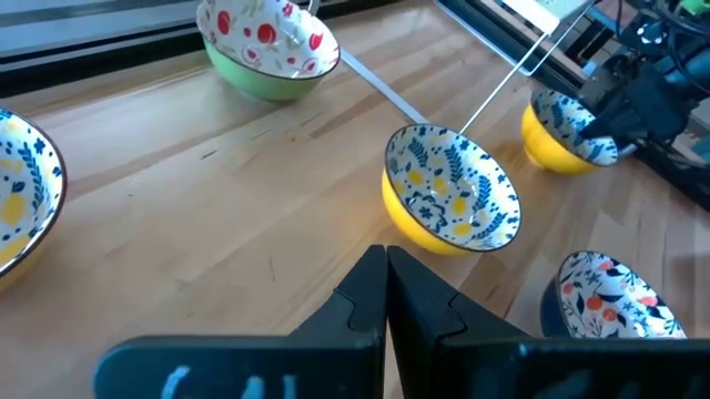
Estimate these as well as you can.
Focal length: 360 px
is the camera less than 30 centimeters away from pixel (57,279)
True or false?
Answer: true
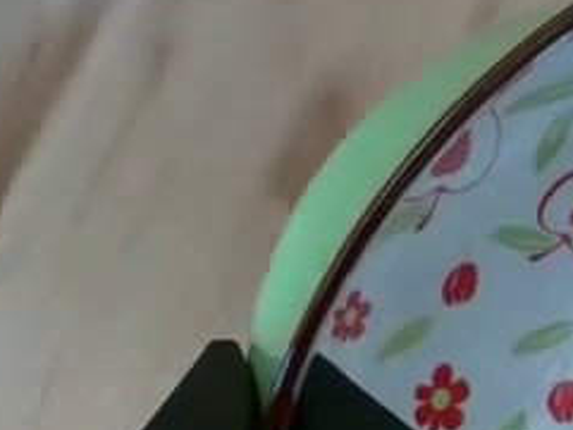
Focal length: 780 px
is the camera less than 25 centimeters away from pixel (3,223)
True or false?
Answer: true
